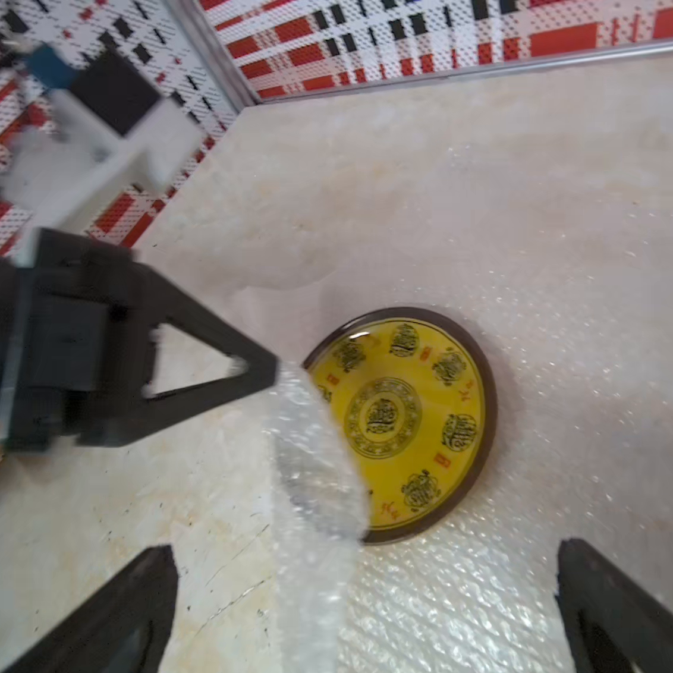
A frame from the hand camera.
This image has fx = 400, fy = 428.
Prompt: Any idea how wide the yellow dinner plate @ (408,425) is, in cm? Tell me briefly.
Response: In reality, the yellow dinner plate @ (408,425) is 10.4cm wide.

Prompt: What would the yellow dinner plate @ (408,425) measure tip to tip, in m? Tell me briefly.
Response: End to end, the yellow dinner plate @ (408,425) spans about 0.149m.

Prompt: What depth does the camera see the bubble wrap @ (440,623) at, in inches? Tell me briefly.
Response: The bubble wrap @ (440,623) appears at a camera distance of 8.2in.

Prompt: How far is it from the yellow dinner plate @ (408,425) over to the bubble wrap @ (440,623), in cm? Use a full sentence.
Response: The yellow dinner plate @ (408,425) and the bubble wrap @ (440,623) sit about 10.3cm from each other.

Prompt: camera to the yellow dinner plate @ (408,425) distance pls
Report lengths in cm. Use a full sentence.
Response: Measured from the camera, the yellow dinner plate @ (408,425) is 26.3cm away.

